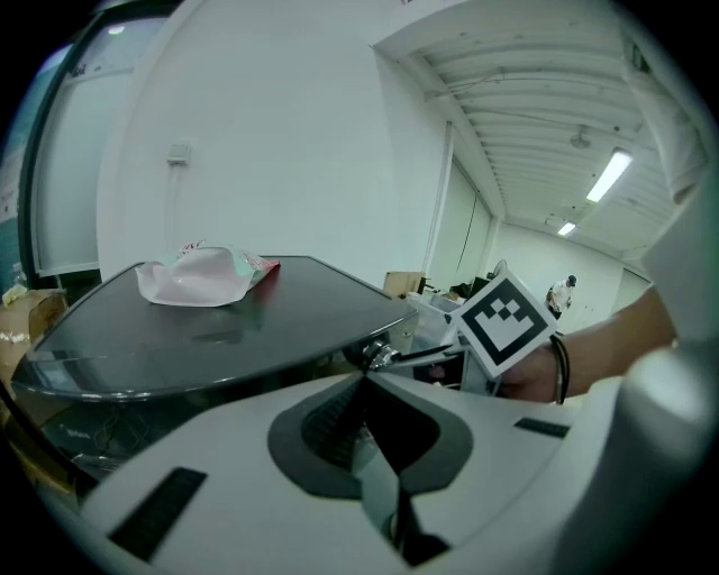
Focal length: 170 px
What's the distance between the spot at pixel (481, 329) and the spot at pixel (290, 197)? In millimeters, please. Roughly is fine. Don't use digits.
eight hundred eighty-seven millimetres
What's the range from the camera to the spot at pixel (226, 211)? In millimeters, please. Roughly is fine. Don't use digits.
five hundred seventy-nine millimetres
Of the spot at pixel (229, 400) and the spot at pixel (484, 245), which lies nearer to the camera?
the spot at pixel (229, 400)
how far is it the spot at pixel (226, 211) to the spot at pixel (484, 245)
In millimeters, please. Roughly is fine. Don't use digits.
four thousand nine hundred ninety millimetres
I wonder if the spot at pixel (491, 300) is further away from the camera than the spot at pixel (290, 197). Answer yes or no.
no
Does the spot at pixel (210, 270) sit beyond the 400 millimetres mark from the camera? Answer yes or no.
no
